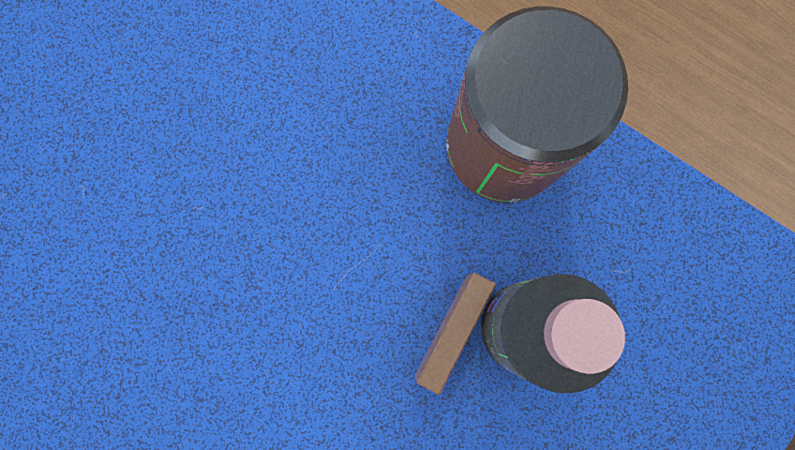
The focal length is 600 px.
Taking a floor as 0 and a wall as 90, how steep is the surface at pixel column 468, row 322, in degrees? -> about 1°
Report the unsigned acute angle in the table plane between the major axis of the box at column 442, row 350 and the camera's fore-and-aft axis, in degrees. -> about 27°
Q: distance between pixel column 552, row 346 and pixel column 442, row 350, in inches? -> about 3.4 inches
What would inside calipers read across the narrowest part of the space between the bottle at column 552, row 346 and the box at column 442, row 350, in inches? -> about 0.2 inches
